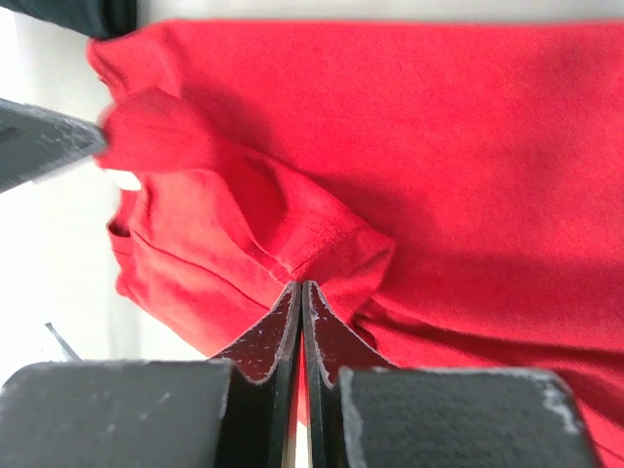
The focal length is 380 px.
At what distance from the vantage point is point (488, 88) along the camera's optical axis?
13.5 centimetres

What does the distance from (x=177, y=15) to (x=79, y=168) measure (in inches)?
8.96

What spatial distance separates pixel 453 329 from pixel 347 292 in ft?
0.150

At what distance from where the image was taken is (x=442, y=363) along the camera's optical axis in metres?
0.157

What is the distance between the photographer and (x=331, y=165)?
18.7 cm

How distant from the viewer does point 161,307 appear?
0.985 feet

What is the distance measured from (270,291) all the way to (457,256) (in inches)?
4.06

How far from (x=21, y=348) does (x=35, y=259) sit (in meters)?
0.178

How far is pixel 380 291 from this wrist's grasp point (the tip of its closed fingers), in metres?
0.039

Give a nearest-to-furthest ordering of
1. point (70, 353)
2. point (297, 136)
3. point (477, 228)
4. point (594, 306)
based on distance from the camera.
point (594, 306)
point (477, 228)
point (297, 136)
point (70, 353)

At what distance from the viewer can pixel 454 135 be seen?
5.74 inches

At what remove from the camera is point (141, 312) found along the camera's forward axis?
0.364 meters

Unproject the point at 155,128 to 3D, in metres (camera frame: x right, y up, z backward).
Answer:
(-0.082, 0.057, -0.199)

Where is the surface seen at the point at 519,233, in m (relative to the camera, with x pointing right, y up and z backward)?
(0.075, 0.001, -0.138)

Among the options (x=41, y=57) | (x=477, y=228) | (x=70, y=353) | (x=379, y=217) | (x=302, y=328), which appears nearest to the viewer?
(x=302, y=328)

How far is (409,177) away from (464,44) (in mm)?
53

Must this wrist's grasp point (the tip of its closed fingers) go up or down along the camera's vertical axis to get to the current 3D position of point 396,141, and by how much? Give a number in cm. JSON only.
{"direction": "up", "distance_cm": 6.1}

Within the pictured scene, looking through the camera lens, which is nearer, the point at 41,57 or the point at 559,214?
the point at 559,214

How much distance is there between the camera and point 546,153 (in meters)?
0.127

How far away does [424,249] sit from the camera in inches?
6.40

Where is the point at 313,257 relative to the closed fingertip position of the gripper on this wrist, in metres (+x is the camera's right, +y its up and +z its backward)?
(0.004, 0.011, -0.018)

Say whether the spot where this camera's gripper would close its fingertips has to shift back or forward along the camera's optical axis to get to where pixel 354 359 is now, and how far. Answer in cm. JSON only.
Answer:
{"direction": "back", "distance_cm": 7.2}

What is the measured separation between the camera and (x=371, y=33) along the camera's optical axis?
0.159 meters

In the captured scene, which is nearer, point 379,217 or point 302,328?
point 302,328

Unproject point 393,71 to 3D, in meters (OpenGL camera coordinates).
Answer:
(0.034, 0.068, -0.157)

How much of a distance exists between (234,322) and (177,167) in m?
0.107

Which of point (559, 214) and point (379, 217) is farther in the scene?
point (379, 217)
